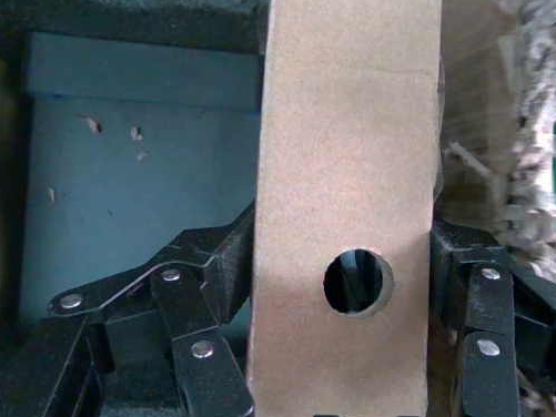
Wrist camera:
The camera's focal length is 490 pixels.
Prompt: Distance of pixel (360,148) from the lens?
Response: 5.4 inches

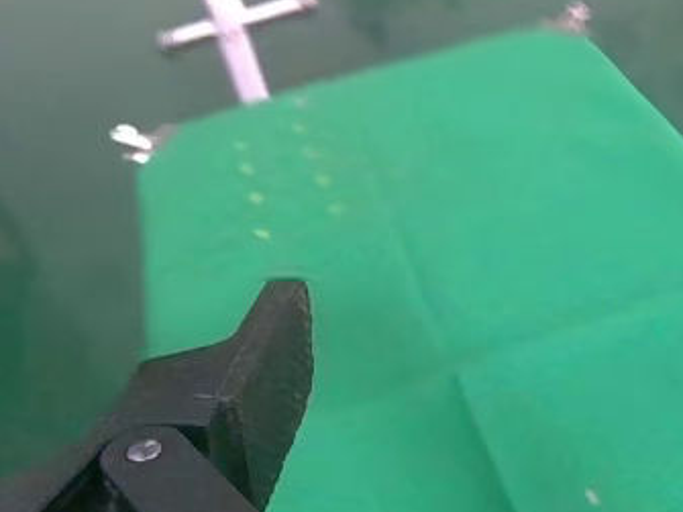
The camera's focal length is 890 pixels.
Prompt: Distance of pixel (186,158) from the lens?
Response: 43.9 inches

